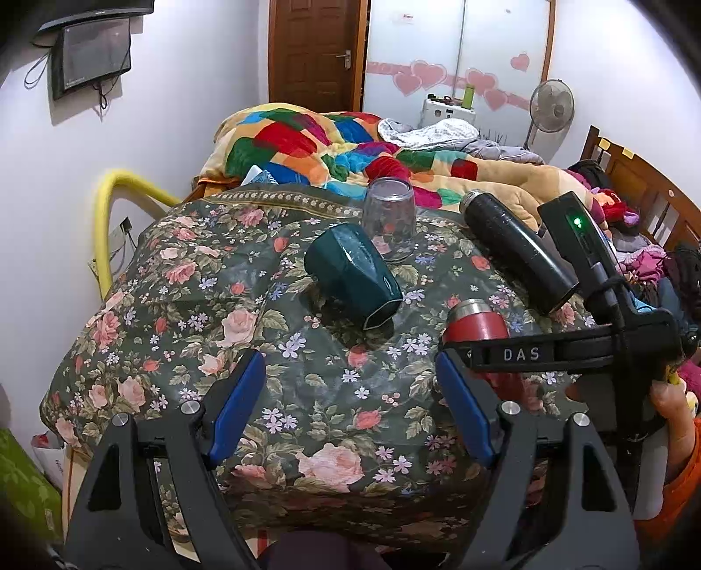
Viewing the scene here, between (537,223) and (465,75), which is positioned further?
(465,75)

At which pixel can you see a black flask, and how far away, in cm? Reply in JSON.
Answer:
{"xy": [517, 252], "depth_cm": 28.7}

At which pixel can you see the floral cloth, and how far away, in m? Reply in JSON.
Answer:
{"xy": [197, 307], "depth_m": 0.299}

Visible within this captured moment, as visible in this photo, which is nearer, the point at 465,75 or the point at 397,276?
the point at 397,276

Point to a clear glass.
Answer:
(389,219)

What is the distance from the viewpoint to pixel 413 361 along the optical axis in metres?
0.238

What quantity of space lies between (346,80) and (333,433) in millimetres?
2801

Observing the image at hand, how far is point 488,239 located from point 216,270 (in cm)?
37.2

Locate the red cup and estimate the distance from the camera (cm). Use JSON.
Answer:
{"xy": [476, 322], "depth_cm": 19.9}

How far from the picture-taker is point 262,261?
0.349m

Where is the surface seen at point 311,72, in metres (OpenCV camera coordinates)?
(-0.388, -2.048, 2.022)

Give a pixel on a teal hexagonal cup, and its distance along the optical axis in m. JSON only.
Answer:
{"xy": [353, 274], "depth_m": 0.233}

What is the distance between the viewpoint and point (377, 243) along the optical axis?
1.055 ft

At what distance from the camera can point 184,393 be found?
242 millimetres

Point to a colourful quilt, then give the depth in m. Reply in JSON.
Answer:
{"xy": [307, 140], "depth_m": 0.677}

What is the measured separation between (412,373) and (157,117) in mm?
1595

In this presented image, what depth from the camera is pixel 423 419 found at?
198 mm

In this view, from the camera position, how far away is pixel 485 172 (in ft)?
2.281

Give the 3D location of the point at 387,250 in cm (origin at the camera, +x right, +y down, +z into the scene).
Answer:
(4.5, -4.1, 33.3)

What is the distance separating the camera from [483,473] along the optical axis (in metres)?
0.163

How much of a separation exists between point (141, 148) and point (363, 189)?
3.849 ft

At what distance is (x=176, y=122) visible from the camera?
1108 millimetres

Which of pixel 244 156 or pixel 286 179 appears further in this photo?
pixel 244 156
